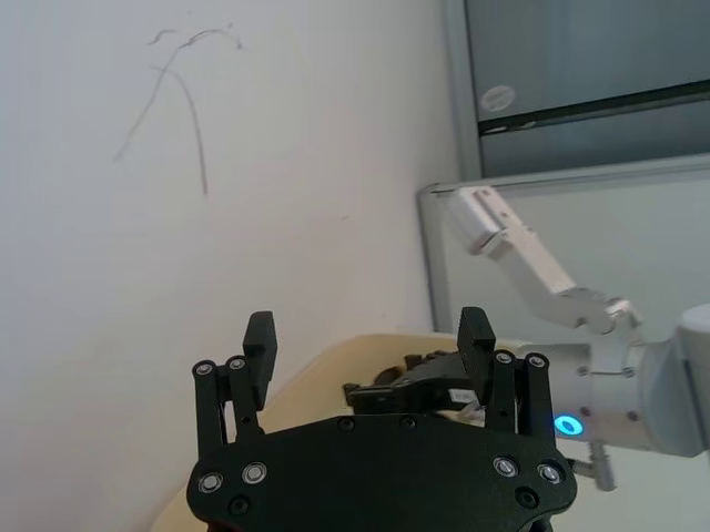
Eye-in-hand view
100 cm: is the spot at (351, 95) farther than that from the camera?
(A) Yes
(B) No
(B)
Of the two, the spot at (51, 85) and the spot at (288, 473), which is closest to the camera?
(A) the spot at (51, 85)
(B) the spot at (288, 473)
(B)
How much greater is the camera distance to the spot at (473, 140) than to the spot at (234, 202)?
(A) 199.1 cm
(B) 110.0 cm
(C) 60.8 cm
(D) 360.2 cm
(C)
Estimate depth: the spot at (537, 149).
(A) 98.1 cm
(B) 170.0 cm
(A)
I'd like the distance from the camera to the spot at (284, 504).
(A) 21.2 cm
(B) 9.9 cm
(B)
